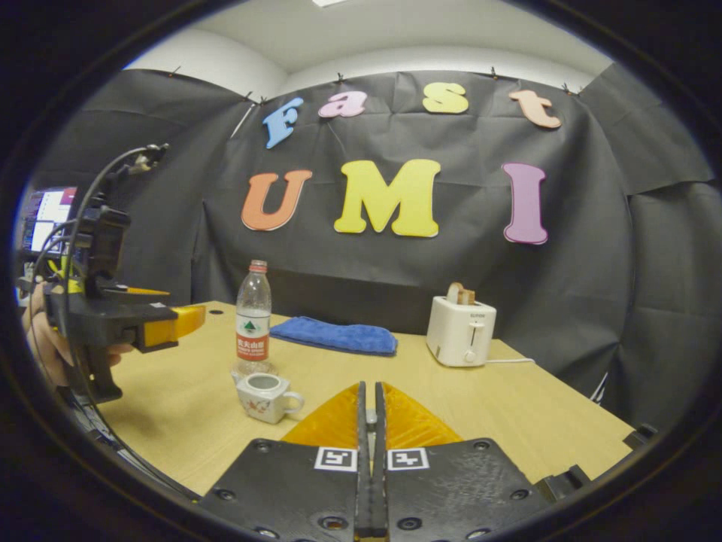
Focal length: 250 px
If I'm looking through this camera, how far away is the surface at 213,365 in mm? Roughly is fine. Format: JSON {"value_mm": 376}
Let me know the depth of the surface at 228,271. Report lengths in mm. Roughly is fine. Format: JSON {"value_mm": 943}
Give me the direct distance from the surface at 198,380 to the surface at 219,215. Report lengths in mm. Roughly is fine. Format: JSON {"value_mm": 896}
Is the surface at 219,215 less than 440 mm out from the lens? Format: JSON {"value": false}
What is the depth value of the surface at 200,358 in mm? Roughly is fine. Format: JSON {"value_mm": 389}
